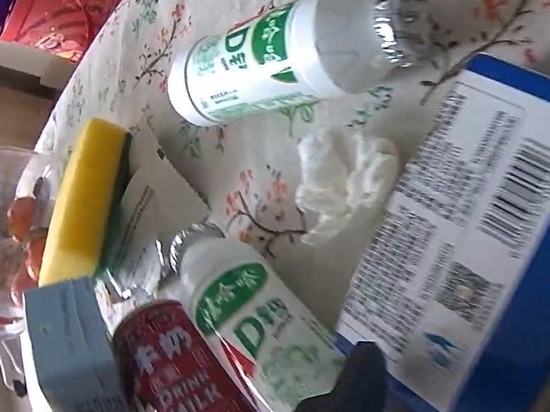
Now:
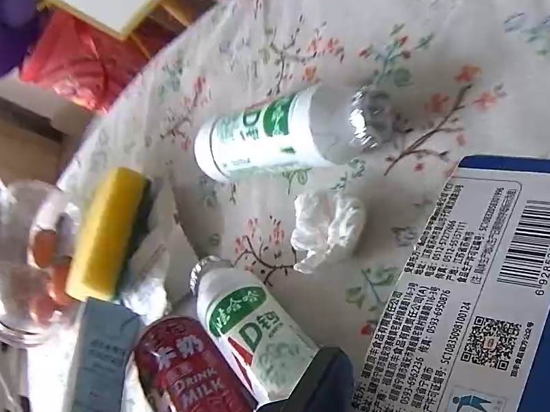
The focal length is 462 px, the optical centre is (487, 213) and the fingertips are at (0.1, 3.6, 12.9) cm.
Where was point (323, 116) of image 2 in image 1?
[336, 26]
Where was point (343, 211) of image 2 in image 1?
[367, 158]
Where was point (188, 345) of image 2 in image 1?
[174, 340]
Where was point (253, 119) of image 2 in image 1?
[238, 41]
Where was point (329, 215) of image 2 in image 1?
[346, 163]
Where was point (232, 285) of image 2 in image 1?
[222, 263]
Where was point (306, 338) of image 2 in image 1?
[324, 333]
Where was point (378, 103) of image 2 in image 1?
[410, 8]
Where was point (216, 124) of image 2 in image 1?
[192, 52]
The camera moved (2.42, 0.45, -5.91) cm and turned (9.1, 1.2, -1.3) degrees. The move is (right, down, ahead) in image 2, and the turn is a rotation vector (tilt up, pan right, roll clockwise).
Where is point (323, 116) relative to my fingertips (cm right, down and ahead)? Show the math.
Match in image 1: (336, 26)
Lens distortion: too large to triangulate
Depth by eye ≈ 20.0 cm
Right of the camera ≈ -7.5 cm
Down from the camera ≈ -4.5 cm
From the fingertips = (right, down, depth) - fingertips = (-7.5, -4.5, 20.0) - (0.1, 3.6, 12.9) = (-7.6, -8.1, 7.1) cm
Is that point where the fingertips would close? no
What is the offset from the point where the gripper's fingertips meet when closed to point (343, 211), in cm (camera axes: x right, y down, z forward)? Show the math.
Match in image 1: (367, 158)
Lens distortion: too large to triangulate
Depth by eye ≈ 20.2 cm
Right of the camera ≈ -6.5 cm
Down from the camera ≈ -0.1 cm
From the fingertips = (right, down, depth) - fingertips = (-6.5, -0.1, 20.2) - (0.1, 3.6, 12.9) = (-6.6, -3.7, 7.3) cm
Is that point where the fingertips would close? no
